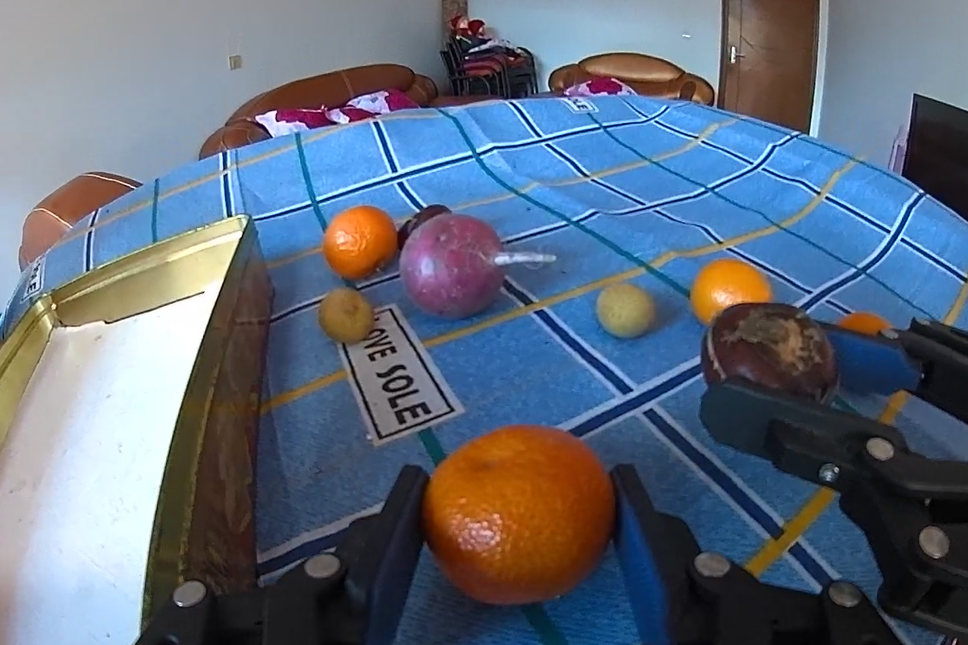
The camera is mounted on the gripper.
After turning the image a quarter turn counterclockwise, would the dark fruit at (772, 345) sit below or above the large purple-red fruit at (452, 277)?
[a] below [b] above
Answer:
b
If the arm is centered on the dark fruit at (772, 345) and needs to be centered on the large purple-red fruit at (452, 277), does it move left or right in the camera view?
[a] left [b] right
Answer:
a
Tapping the gold tin at (204, 537) on its left edge sends it which way, toward the centre or away from the centre of the image?
[a] away from the centre [b] toward the centre
Answer:
b
